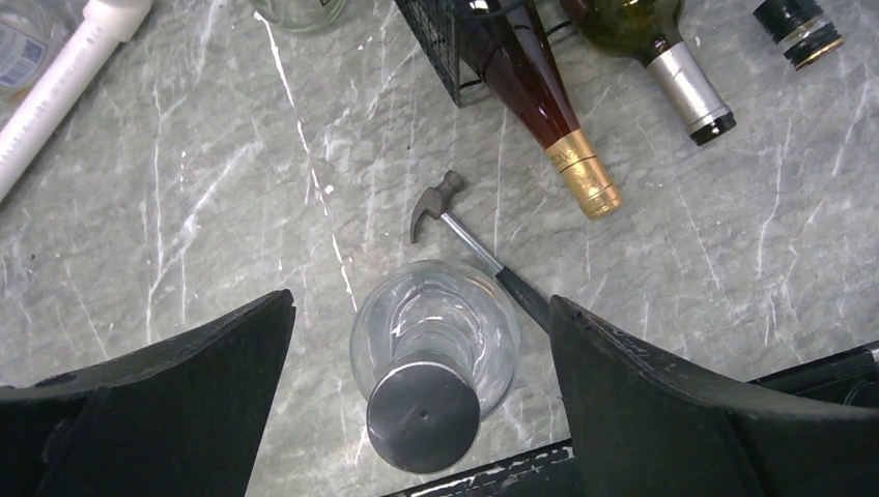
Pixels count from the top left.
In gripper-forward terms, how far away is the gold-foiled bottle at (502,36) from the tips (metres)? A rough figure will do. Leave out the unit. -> 0.23
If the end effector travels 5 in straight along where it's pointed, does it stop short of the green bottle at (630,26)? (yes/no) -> yes
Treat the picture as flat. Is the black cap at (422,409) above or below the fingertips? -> below
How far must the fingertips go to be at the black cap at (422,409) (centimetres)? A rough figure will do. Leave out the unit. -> 4
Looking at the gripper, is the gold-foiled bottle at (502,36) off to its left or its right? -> right
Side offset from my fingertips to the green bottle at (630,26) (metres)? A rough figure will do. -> right: 0.14
